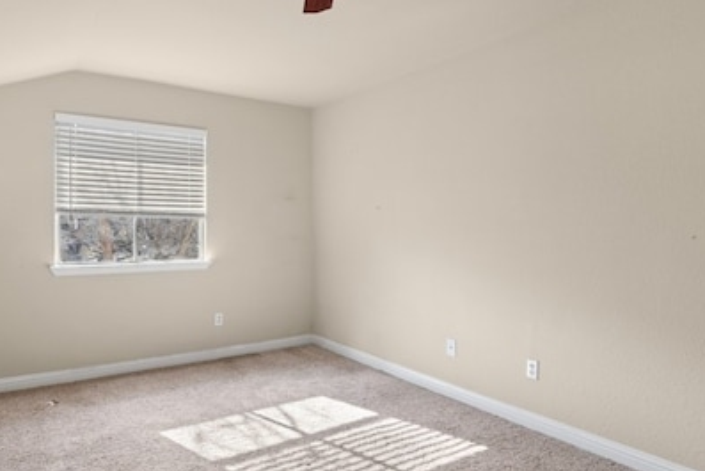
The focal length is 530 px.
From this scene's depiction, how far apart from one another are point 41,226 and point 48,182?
1.10 feet

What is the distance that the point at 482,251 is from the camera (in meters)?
3.52

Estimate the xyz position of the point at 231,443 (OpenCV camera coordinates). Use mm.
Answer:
(-685, 1172, 2955)

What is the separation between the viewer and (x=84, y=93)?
3.99m

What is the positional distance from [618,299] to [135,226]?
3530mm

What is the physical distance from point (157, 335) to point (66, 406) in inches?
39.1

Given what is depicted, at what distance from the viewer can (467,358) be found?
11.9ft

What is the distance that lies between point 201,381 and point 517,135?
2.88m

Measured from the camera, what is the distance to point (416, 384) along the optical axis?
4007 millimetres

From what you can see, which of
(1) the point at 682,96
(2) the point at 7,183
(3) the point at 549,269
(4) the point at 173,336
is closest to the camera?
(1) the point at 682,96

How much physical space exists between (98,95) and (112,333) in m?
1.88

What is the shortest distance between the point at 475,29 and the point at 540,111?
0.63 m

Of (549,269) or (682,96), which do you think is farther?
(549,269)

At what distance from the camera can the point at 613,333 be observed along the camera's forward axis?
2835mm

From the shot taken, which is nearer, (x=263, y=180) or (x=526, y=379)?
(x=526, y=379)

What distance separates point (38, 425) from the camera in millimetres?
3121

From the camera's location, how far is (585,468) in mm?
2717

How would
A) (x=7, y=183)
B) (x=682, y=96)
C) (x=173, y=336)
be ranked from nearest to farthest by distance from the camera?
(x=682, y=96)
(x=7, y=183)
(x=173, y=336)

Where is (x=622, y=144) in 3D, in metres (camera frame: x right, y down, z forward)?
(1.38, -0.46, 2.78)

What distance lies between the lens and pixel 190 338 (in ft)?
14.9

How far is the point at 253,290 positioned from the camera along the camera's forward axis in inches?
192

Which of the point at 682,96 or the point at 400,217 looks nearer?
the point at 682,96

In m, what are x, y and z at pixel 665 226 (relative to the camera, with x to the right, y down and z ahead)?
(1.51, -0.04, 2.63)
